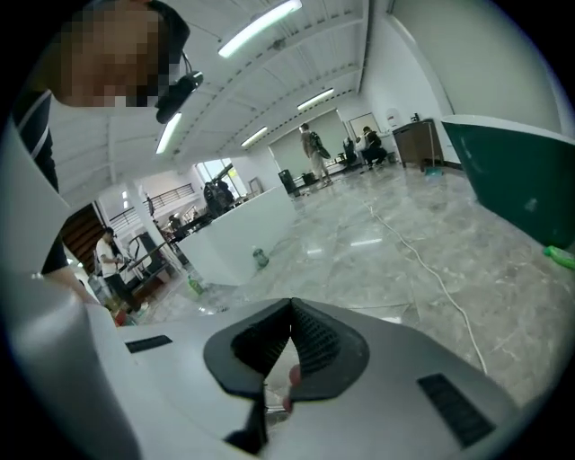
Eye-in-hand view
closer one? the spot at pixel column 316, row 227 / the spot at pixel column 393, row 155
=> The spot at pixel column 316, row 227.
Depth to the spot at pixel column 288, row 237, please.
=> 1.56 m.
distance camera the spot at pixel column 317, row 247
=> 1.11 m.
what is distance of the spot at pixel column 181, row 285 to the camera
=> 1.79 m.
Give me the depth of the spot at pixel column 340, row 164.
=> 5.12 m.
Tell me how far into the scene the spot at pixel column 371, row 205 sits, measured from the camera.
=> 1.34 m.
